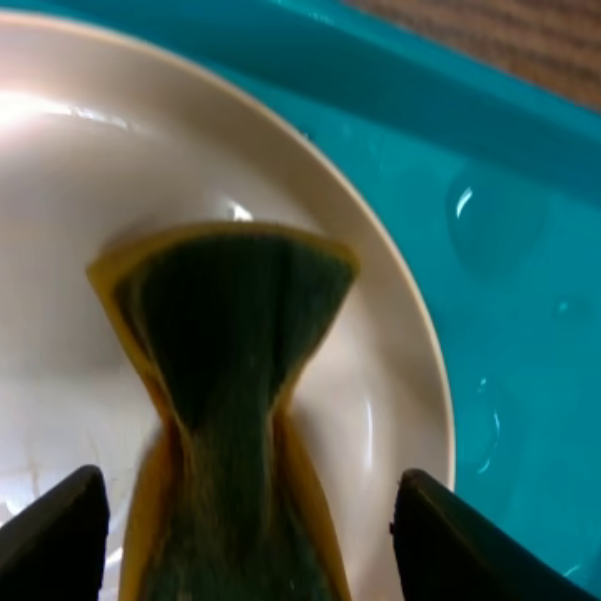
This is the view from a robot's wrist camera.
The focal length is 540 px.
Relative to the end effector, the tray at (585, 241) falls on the right.
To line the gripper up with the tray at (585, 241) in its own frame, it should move 9cm right and 3cm up.
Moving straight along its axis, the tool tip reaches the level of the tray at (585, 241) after 6cm.
